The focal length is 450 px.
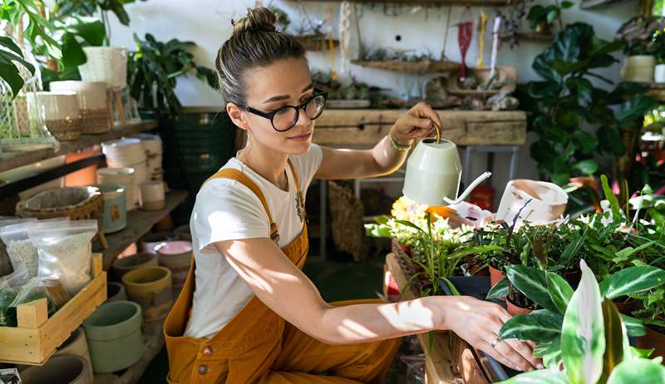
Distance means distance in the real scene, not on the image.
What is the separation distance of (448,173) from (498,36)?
2812mm

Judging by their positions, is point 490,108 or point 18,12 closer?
point 18,12

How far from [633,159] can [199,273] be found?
3478 mm

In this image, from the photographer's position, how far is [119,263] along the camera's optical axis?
2.30m

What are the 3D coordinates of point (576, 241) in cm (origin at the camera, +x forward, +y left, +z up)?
(82, -44, -9)

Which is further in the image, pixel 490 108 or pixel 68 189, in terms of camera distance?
pixel 490 108

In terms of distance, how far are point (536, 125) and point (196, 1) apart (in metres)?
2.65

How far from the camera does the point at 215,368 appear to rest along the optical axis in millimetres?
1119

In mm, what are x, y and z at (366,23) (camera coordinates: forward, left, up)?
(3496, -267, 1304)

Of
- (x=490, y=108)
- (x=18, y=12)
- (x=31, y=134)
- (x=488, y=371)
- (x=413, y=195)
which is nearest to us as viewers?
(x=488, y=371)

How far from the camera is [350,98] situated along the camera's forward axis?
3295 millimetres

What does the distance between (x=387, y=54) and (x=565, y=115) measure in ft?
4.51

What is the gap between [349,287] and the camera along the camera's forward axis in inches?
110

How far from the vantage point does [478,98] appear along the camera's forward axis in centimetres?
344

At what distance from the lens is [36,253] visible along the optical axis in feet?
4.33

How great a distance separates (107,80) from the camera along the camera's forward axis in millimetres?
2254

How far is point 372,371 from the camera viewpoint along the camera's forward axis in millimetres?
1254

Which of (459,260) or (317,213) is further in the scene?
(317,213)

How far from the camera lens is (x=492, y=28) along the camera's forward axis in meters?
3.50

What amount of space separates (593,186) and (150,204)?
224 cm

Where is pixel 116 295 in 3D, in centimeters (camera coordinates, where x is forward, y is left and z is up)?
(193, 92, -44)

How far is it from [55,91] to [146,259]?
0.92 meters

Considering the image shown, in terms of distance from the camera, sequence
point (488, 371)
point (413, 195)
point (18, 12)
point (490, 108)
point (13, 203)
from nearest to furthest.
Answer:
point (488, 371) < point (413, 195) < point (18, 12) < point (13, 203) < point (490, 108)
